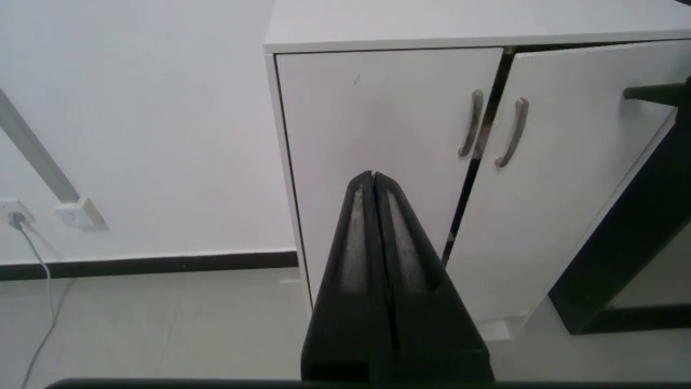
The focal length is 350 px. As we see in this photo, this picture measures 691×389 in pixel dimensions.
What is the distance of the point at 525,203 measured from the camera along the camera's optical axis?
523 mm

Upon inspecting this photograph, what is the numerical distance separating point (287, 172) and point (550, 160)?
1.128 feet

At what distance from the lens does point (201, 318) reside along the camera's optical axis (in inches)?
35.92

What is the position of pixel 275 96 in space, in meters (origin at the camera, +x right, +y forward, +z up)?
(-0.070, 0.363, 0.105)

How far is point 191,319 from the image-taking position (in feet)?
2.986

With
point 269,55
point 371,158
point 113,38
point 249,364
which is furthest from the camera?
point 249,364

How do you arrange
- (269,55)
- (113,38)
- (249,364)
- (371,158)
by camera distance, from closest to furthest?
(269,55) < (371,158) < (113,38) < (249,364)

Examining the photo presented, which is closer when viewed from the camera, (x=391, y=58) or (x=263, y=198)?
(x=391, y=58)

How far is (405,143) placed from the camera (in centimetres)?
42.9

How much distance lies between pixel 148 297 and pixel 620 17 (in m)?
1.106

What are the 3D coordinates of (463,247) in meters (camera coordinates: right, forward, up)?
(0.200, 0.594, -0.082)

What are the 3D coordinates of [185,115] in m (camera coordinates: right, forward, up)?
(-0.305, 0.675, 0.161)

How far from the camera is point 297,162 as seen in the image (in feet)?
1.413

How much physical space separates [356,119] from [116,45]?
1.522 feet

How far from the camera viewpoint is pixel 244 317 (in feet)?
3.002

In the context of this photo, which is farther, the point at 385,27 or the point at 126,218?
the point at 126,218

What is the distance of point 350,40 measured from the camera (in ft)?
1.101

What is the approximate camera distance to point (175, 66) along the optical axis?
0.612 m

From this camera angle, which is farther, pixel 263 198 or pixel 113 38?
pixel 263 198

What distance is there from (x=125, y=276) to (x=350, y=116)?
922 millimetres

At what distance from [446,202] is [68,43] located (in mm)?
656

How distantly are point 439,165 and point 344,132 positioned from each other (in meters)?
0.139

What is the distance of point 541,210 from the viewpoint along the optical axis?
53.4cm
